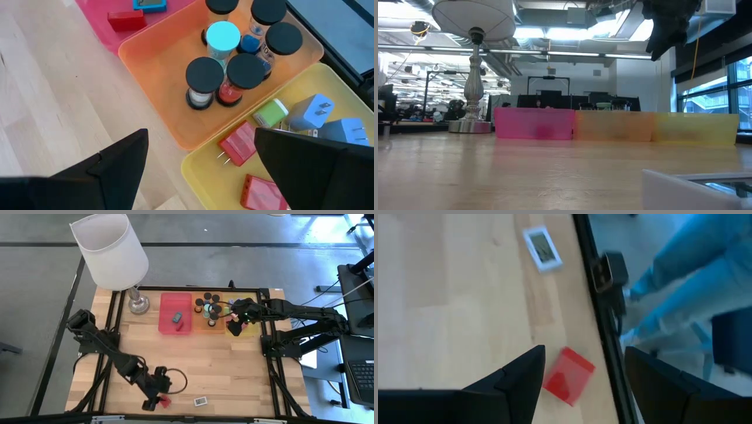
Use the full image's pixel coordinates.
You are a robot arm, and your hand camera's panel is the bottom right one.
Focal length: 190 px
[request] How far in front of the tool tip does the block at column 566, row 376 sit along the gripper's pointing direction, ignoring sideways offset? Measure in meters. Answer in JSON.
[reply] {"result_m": 0.088}
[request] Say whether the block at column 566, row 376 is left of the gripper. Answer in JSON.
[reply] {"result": true}
